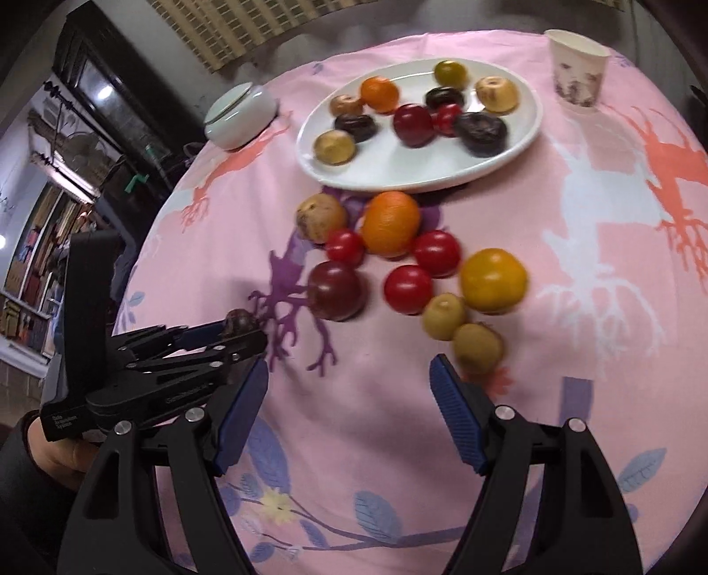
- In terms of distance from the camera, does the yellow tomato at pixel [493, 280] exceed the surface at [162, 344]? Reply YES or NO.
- NO
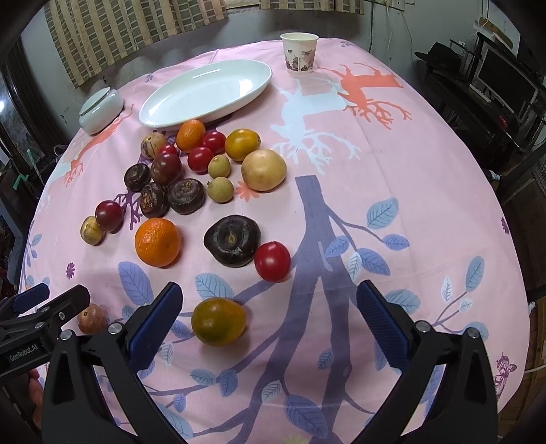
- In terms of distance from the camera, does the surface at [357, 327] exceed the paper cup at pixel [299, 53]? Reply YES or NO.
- NO
